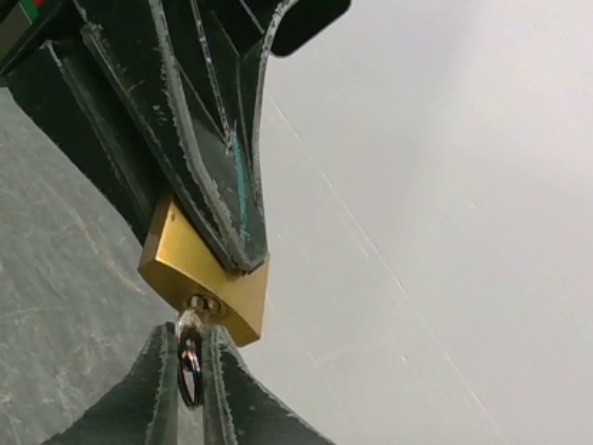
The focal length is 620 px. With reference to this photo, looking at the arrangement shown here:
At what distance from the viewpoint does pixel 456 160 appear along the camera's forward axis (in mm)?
688

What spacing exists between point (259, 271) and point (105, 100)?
60 mm

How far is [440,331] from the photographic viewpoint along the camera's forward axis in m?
0.671

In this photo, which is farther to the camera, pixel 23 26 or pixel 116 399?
pixel 23 26

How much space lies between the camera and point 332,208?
28.39 inches

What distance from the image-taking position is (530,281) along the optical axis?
0.653m

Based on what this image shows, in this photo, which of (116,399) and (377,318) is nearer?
(116,399)

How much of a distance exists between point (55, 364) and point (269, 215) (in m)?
0.332

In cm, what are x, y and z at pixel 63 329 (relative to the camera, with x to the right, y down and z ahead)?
(-20.7, 9.5, 52.1)

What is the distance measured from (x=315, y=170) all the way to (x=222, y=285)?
58.9 cm

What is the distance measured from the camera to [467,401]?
0.654 metres

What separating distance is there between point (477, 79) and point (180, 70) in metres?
0.580

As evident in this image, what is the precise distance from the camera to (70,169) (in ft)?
2.387

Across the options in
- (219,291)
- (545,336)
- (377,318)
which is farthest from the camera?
(377,318)

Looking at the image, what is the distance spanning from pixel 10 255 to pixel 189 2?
0.431 metres

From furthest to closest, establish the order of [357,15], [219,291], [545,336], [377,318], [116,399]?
[357,15] > [377,318] > [545,336] > [219,291] > [116,399]

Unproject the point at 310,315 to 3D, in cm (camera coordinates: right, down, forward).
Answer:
(1.4, 10.7, 71.4)

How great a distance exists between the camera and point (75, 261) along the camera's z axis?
609mm

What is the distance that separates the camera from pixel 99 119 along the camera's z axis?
0.156m

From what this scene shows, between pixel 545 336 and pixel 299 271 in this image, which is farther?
pixel 299 271

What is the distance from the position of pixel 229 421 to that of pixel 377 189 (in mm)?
633

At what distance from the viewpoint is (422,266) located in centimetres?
68.5

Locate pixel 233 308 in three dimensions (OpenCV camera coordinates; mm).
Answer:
(-16, 21, 149)
